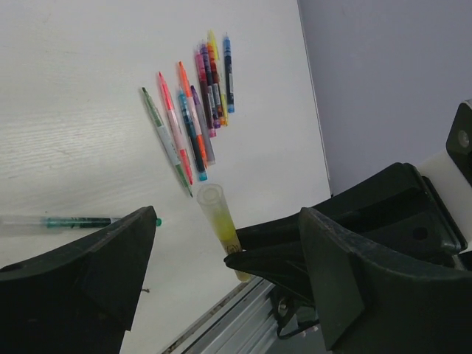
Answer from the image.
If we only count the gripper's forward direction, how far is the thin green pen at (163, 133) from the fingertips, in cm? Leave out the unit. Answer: 16.7
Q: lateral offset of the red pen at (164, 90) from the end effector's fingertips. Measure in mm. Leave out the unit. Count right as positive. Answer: -79
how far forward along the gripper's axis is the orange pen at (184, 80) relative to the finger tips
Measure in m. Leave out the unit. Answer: 0.241
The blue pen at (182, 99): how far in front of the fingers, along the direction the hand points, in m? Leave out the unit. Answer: 0.220
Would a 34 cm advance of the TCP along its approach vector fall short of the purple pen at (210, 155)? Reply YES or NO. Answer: NO.
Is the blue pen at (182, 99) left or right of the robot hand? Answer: left
